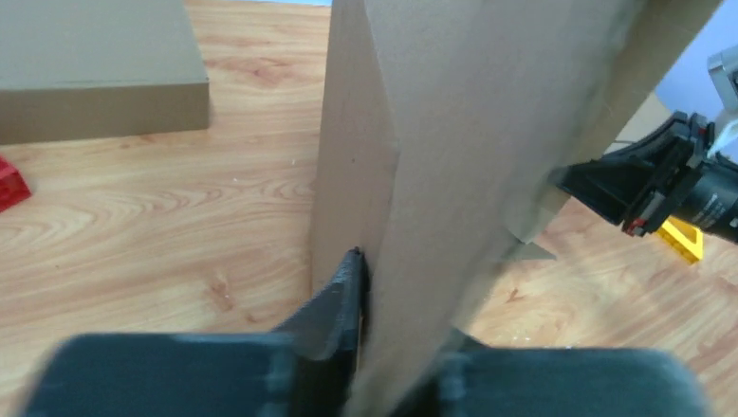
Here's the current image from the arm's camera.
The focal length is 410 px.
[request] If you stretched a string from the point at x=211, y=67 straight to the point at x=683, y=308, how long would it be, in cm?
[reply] approximately 62.8 centimeters
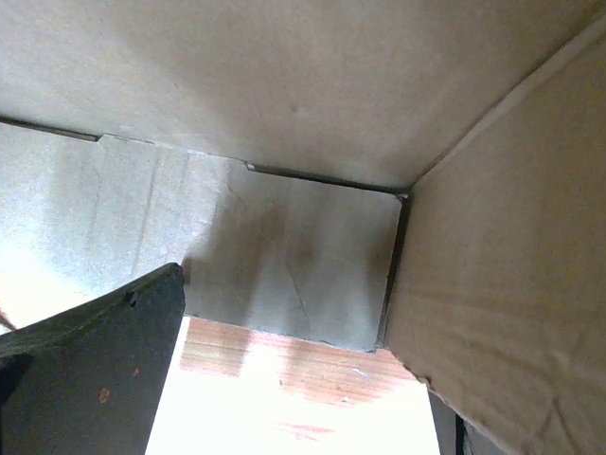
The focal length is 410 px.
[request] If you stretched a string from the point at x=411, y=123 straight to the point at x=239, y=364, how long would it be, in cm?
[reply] approximately 11.6 centimeters
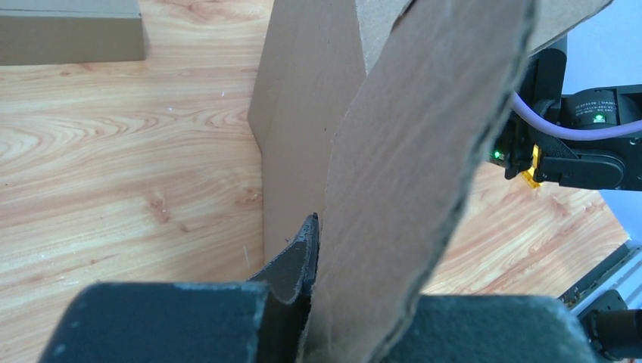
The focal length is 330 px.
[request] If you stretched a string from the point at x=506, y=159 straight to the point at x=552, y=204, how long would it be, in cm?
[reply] approximately 37.8 centimeters
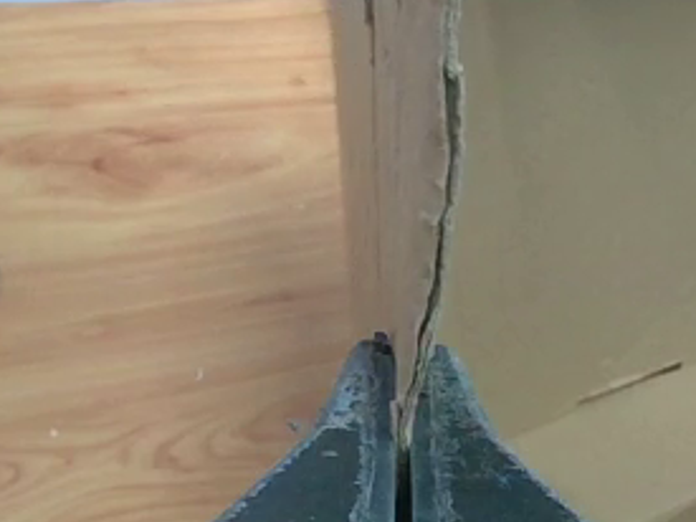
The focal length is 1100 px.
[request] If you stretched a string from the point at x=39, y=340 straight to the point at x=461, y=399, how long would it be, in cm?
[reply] approximately 36.0 centimeters
